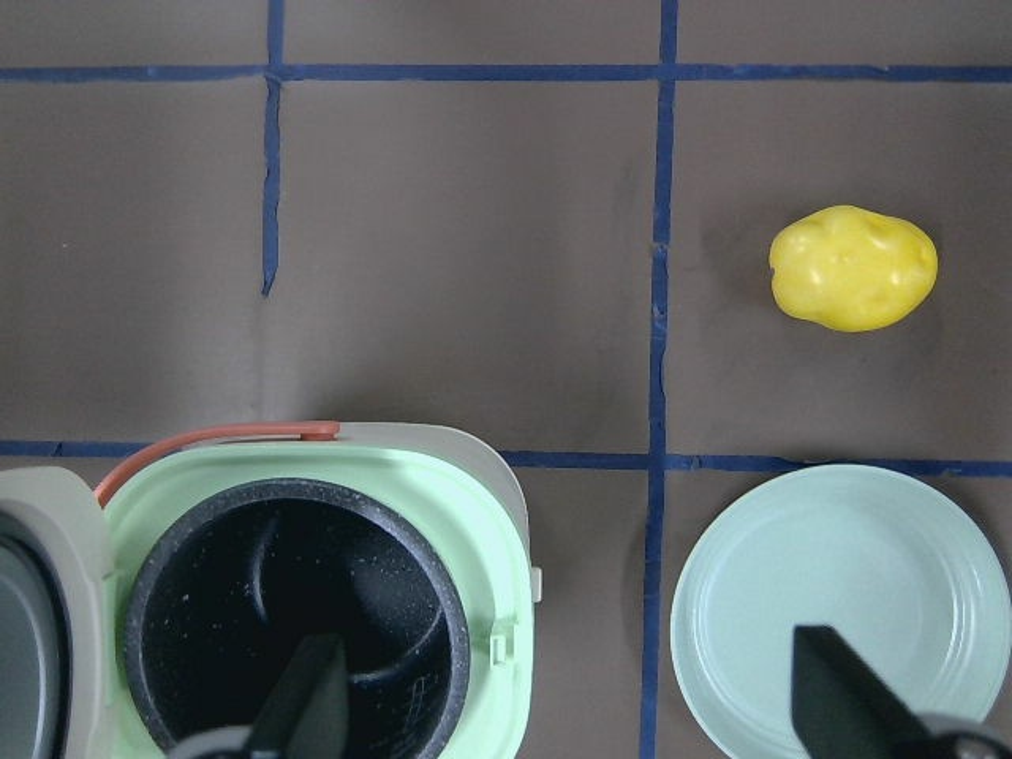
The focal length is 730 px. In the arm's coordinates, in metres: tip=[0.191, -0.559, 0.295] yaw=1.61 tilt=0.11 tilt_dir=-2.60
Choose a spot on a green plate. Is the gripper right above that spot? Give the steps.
Green plate: pixel (856, 549)
Spot straight below the gripper: (556, 473)
Error right in the picture ≈ 0.183 m
Error up in the picture ≈ -0.048 m
Picture right, in the arm's axes = (cos(yaw), sin(yaw)) = (cos(1.61), sin(1.61)) = (-0.039, 0.999)
Picture up, in the arm's axes = (-sin(yaw), cos(yaw)) = (-0.999, -0.039)
Move = error right × picture right + error up × picture up = 0.183 × (-0.039, 0.999) + (-0.048) × (-0.999, -0.039) = (0.041, 0.185) m
Target = tip + move = (0.191, -0.559) + (0.041, 0.185) = (0.232, -0.374) m
Length of the move = √(0.041² + 0.185²) = 0.189 m
Lined up (within 0.02 m)? 0.189 ≥ 0.02, so no
